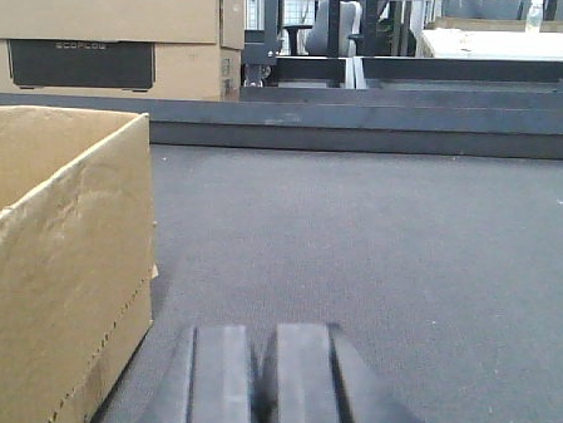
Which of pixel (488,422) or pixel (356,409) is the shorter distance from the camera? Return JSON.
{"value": "pixel (356,409)"}
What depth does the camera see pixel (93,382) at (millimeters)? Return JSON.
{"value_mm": 413}
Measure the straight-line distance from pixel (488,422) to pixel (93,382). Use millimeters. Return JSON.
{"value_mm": 274}
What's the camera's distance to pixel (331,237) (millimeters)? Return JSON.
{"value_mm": 704}
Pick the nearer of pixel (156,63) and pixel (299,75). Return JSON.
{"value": "pixel (156,63)"}
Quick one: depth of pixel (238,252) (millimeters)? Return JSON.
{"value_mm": 670}
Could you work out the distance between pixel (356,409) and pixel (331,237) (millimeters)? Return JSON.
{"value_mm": 620}
